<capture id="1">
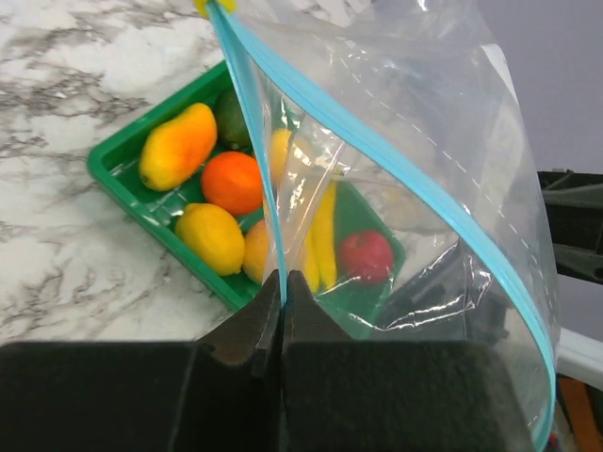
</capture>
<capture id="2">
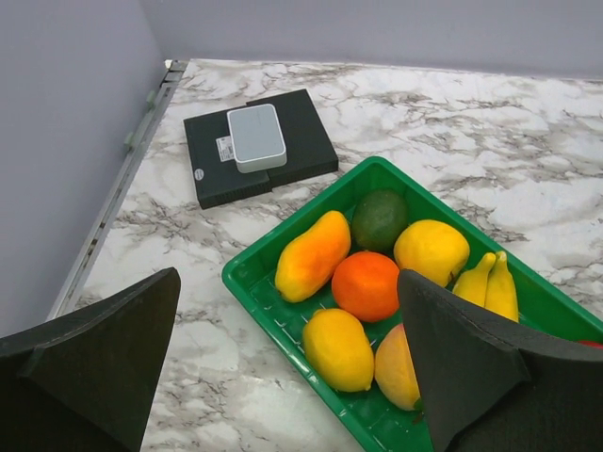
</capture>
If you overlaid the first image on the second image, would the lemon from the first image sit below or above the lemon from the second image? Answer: above
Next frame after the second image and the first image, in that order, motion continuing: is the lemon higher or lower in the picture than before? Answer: higher
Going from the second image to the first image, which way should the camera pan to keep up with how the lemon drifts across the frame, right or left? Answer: left
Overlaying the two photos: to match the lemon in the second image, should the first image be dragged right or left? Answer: right
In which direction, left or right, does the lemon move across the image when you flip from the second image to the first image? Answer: left
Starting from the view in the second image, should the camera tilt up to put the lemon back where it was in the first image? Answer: no
